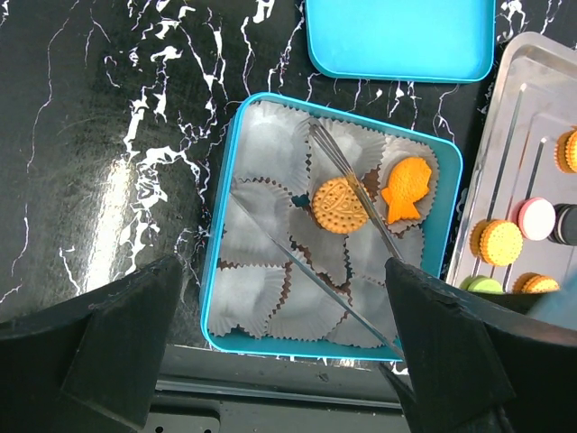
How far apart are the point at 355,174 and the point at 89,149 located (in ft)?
0.686

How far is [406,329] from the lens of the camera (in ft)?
0.417

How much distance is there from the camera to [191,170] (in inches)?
11.06

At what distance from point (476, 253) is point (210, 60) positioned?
0.316m

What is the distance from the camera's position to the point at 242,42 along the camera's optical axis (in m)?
0.281

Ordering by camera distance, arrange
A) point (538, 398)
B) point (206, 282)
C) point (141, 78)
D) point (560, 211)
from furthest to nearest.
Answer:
point (560, 211), point (141, 78), point (206, 282), point (538, 398)

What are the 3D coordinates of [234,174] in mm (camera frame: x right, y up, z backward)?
(-43, 35, -274)

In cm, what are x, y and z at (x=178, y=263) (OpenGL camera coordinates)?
(-4.6, -1.8, -14.7)

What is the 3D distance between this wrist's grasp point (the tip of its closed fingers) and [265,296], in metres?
0.137

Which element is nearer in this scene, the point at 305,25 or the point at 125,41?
the point at 125,41

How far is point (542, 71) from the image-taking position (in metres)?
0.361

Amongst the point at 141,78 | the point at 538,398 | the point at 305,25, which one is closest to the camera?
the point at 538,398

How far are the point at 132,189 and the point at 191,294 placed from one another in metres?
0.097

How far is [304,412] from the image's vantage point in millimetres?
330

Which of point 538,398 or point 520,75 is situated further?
point 520,75

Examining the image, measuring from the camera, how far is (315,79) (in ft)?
0.984

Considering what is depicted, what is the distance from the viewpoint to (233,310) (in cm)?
27.3

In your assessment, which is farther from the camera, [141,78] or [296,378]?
[296,378]

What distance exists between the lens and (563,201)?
15.29 inches

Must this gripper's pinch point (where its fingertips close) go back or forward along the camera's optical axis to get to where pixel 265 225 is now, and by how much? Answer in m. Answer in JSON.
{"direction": "forward", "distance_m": 0.126}

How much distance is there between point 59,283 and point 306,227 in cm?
19.4

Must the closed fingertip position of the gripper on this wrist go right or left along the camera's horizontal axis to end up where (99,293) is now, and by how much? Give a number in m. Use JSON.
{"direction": "left", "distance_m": 0.052}

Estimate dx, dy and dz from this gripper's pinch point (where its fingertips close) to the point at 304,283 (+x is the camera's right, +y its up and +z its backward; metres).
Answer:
(0.014, -0.033, -0.139)

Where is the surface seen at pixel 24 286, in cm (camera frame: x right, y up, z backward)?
(-19.7, -5.0, -25.9)

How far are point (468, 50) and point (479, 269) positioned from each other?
220mm

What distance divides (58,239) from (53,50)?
0.136 m

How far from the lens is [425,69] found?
0.324m
